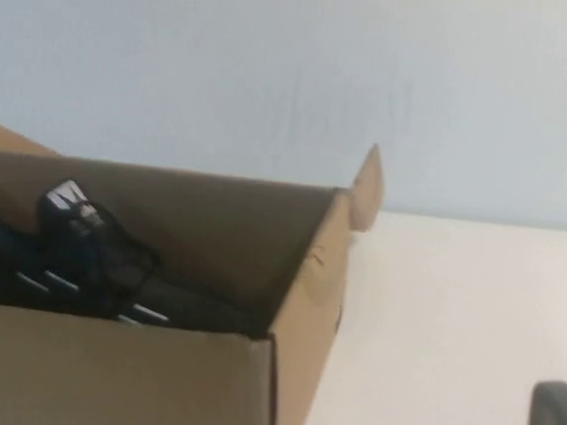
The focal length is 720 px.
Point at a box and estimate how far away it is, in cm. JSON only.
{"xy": [187, 418], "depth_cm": 37.2}
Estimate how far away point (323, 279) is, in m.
0.442
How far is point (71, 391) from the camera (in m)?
0.381
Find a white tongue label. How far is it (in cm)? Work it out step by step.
Position in the image: (66, 193)
Edges: (55, 204), (79, 188)
Size in pixels = sqrt((79 - 55)^2 + (204 - 188)^2) = 29 px
True size: about 2.1 cm
Depth = focal length * true size / size in pixels = 720 * 2.1 / 29 = 52.1 cm
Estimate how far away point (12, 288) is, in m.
0.510
